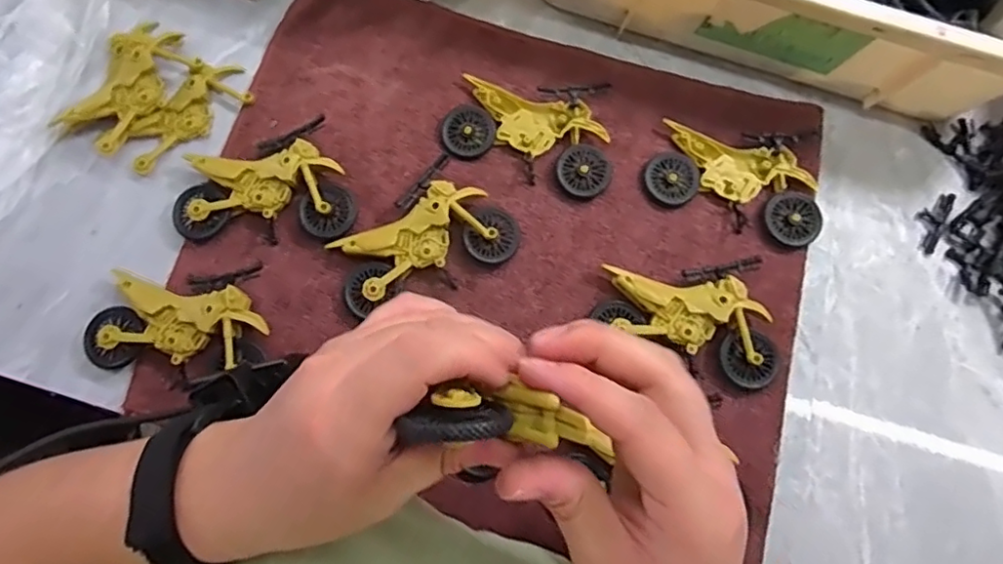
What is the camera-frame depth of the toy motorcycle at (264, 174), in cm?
39.6
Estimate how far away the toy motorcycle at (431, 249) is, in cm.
38.6
